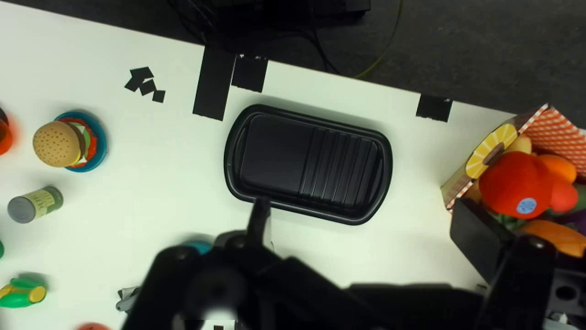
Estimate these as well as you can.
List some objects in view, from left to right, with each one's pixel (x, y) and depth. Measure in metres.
- toy food can: [25, 208], 0.512 m
- toy hamburger: [75, 141], 0.502 m
- blue toy plate: [93, 124], 0.538 m
- black tape piece: [138, 75], 0.529 m
- black tape piece: [148, 86], 0.531 m
- black tape piece: [158, 96], 0.533 m
- black tape piece: [217, 66], 0.521 m
- black tape piece: [249, 72], 0.520 m
- black baking tray: [328, 170], 0.535 m
- black tape piece: [432, 107], 0.517 m
- red plush toy: [519, 185], 0.397 m
- cardboard picnic box: [549, 131], 0.449 m
- orange plush vegetable: [561, 166], 0.467 m

